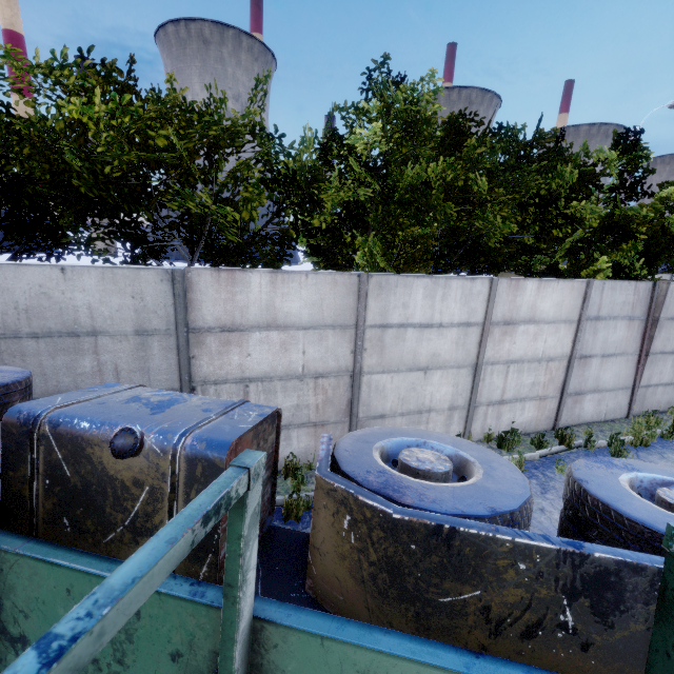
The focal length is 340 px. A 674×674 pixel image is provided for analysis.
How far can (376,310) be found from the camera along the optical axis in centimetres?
602

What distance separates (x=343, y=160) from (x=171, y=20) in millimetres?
84627

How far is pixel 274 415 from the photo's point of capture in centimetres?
237

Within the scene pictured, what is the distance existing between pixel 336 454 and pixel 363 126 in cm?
732

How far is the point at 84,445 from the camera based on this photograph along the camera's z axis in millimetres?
1804

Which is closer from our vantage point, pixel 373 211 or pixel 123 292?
pixel 123 292

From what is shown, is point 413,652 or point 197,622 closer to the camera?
point 413,652

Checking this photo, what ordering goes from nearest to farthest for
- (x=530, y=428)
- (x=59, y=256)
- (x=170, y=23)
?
(x=530, y=428) → (x=59, y=256) → (x=170, y=23)

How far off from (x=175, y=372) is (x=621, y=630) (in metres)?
5.31

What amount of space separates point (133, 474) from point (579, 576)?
83.4 inches

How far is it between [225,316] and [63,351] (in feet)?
7.14

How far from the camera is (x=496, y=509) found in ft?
5.70

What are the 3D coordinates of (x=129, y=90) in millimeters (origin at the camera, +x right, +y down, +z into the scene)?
(-3645, -4328, 5906)

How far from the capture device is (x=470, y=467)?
2.31 m

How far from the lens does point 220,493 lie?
3.43 feet

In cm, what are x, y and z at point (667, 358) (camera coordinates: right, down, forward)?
(906, 59, 925)

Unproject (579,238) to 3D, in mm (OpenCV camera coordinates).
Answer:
(7665, -3109, 10641)

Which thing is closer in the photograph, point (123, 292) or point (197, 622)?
point (197, 622)

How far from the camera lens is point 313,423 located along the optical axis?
6277 mm

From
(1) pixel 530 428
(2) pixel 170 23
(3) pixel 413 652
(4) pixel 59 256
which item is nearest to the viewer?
(3) pixel 413 652

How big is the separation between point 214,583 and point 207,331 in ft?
13.7

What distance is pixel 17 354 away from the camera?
14.7ft

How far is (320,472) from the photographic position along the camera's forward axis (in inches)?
73.6
